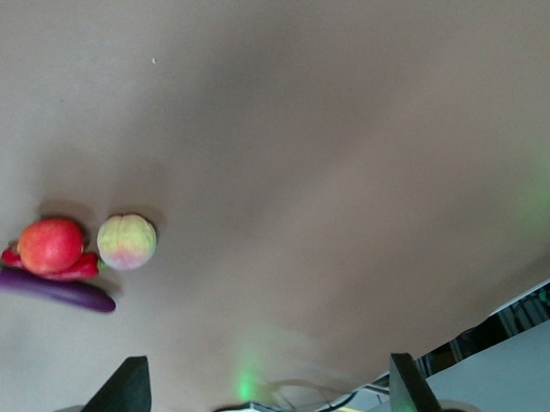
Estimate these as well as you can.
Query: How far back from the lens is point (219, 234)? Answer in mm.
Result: 615 millimeters
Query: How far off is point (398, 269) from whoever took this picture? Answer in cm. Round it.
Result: 67 centimeters
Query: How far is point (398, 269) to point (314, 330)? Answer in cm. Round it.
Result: 22 centimeters
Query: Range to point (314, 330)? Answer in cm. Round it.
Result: 79 centimeters
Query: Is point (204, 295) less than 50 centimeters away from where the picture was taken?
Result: no
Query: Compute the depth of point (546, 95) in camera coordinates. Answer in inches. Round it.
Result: 18 inches
